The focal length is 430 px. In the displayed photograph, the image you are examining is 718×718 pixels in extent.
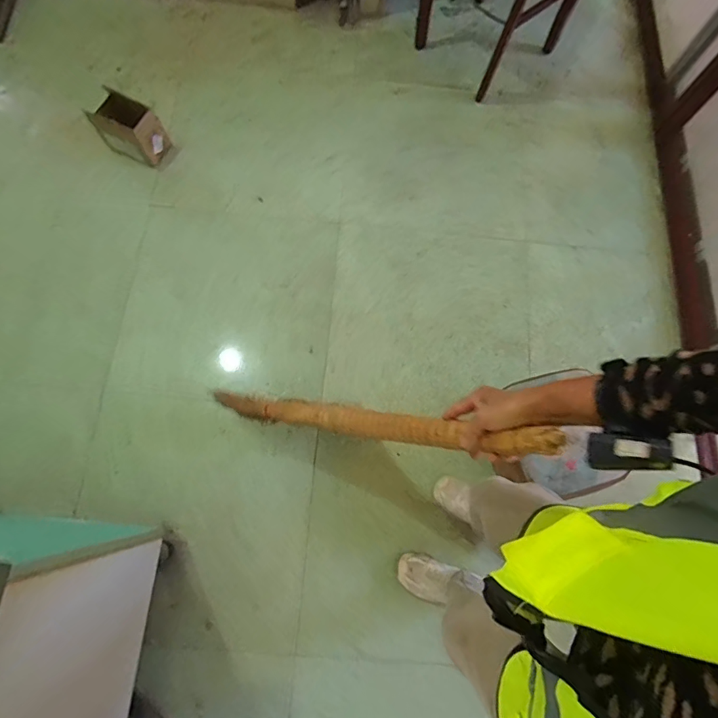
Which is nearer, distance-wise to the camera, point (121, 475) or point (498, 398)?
point (498, 398)

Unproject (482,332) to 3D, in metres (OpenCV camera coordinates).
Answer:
(0.380, -0.082, 1.322)

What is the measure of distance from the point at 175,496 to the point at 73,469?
0.931ft

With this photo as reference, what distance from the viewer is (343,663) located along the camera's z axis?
104.6cm

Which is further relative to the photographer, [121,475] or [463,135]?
[463,135]

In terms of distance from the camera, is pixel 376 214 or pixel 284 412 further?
pixel 376 214

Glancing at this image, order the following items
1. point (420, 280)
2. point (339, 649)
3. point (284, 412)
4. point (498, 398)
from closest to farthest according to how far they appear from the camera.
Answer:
point (498, 398) < point (284, 412) < point (339, 649) < point (420, 280)

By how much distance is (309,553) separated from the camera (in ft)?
3.657

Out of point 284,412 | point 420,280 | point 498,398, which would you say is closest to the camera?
point 498,398

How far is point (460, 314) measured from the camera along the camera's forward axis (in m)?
1.331

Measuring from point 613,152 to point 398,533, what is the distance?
1.425 m

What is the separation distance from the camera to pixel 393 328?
4.285ft

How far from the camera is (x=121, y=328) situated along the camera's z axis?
1.264 metres

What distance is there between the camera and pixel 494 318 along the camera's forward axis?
1.325 m

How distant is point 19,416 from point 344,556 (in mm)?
965

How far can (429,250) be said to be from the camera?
1.349m

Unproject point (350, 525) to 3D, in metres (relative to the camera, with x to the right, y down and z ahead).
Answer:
(-0.022, 0.437, 1.132)

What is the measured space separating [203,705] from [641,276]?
1695 millimetres

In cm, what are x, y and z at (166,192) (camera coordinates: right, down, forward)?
(-61.8, -53.6, 138.6)

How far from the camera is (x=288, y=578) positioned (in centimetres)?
109.3

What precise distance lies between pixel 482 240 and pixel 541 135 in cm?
48.1

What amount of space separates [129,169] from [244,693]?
1541mm

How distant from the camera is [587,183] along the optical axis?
4.715 feet
